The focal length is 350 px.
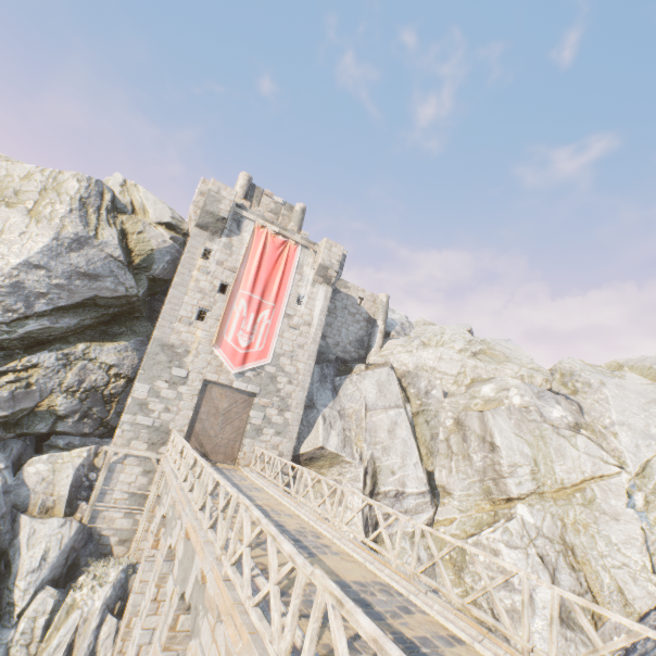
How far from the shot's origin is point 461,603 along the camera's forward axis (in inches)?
253

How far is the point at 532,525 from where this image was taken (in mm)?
16843

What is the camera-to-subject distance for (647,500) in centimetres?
1621

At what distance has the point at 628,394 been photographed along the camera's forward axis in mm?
20458

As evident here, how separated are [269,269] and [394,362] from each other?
11.9 m

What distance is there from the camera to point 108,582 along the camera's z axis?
44.3 feet

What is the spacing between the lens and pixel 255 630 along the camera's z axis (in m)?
4.47

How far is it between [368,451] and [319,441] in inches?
124

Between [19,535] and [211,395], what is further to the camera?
[211,395]

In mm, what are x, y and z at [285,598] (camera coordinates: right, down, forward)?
(-704, 4452, 5607)

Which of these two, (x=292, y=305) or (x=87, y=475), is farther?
(x=292, y=305)

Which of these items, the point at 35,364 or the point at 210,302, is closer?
the point at 35,364

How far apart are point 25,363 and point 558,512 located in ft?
84.9

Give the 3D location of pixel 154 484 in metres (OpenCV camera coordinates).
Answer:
(-8.18, 7.43, 16.31)

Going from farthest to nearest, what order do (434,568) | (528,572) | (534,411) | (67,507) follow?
(534,411) → (434,568) → (67,507) → (528,572)

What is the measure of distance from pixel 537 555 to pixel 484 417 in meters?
7.45

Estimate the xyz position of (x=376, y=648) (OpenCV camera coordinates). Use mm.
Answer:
(382, 2538, 2686)

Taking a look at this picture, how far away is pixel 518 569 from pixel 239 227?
19702 millimetres

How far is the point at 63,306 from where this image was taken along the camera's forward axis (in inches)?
640

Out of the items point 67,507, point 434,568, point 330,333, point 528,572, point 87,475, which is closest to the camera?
point 528,572

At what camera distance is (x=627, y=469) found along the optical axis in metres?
17.1

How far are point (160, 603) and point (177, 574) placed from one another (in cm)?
288

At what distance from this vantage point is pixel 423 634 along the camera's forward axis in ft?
17.9
